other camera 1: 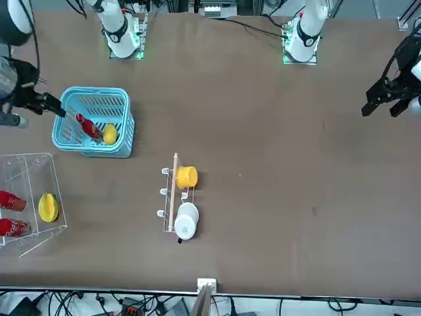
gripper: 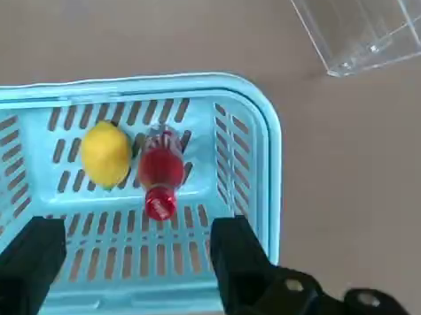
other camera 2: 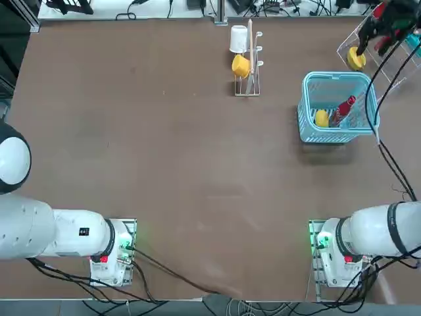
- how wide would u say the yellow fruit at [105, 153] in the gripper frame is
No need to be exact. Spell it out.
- eight centimetres
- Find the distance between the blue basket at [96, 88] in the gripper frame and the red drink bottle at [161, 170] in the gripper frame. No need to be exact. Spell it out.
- eleven centimetres
